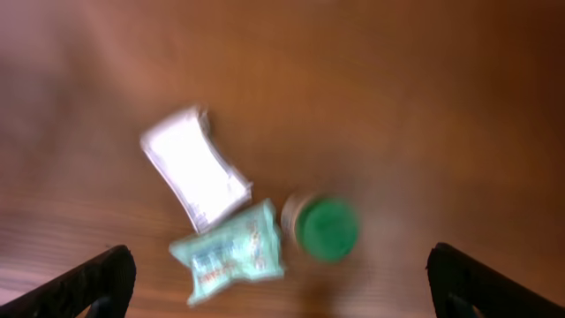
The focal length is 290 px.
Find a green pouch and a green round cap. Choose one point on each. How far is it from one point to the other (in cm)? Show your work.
Green pouch: pixel (228, 255), depth ≈ 30.5 cm
Green round cap: pixel (327, 229), depth ≈ 29.9 cm
Gap across the image ≈ 10.9 cm
Depth gap = 30.5 - 29.9 = 0.6 cm
Distance = √(gap across the image² + depth gap²) = √(10.9² + 0.6²) = 10.9 cm
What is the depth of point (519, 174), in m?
0.494
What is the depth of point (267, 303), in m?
0.365
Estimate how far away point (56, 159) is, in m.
0.306
